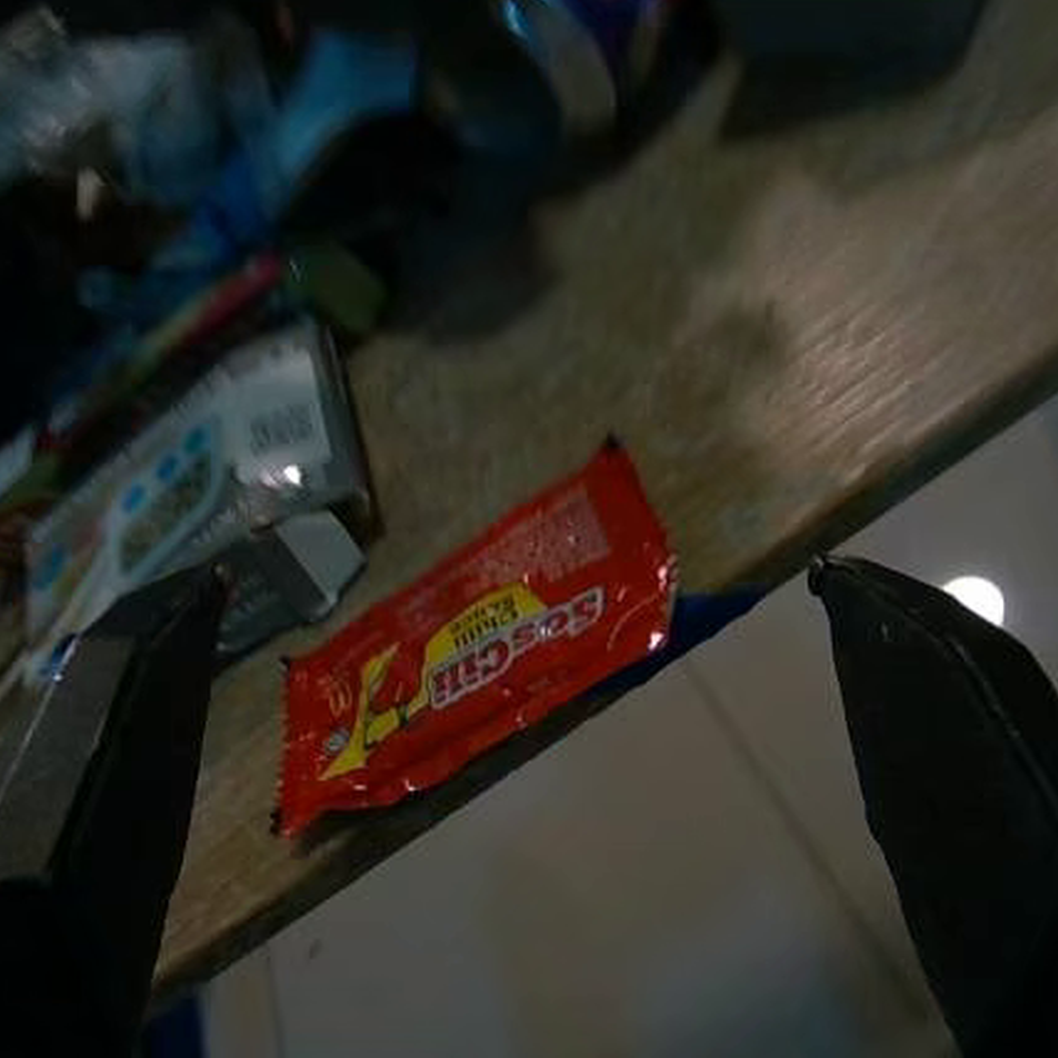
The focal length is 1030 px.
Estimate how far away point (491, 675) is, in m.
0.162
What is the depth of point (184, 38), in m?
0.234
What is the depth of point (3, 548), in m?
0.282
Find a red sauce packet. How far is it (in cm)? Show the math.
Location: (556, 598)
Endpoints: (282, 784), (659, 528)
Apparent span = √((659 - 282)² + (784 - 528)²) = 456 px
Actual span ≈ 7.7 cm
Distance from the camera = focal length × actual span / apparent span = 1030 × 7.7 / 456 = 17.4 cm
